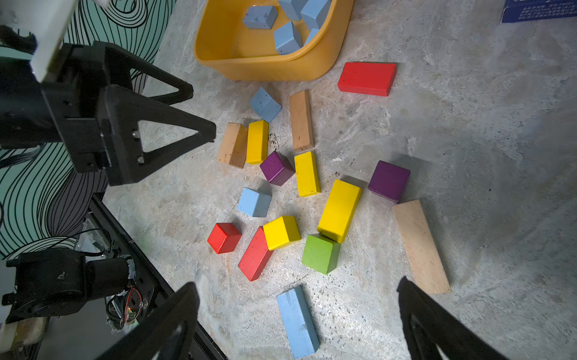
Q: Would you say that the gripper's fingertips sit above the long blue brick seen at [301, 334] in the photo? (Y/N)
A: Y.
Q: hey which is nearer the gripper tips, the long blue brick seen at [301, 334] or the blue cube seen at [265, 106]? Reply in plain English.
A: The closer one is the long blue brick.
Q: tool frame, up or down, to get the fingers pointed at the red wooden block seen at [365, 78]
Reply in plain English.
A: It's up.
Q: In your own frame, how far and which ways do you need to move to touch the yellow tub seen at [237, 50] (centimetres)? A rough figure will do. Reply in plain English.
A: 10cm left, 12cm up and 36cm forward, gripper frame.
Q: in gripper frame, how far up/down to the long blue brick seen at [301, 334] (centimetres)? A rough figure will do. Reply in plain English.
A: Move 15cm down.
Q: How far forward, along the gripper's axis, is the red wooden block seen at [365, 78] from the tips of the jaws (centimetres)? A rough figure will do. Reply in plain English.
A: About 20cm.
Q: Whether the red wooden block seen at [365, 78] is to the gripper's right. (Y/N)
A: Y
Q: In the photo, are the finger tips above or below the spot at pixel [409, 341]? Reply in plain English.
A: The finger tips appear above the spot at pixel [409, 341] in the photo.
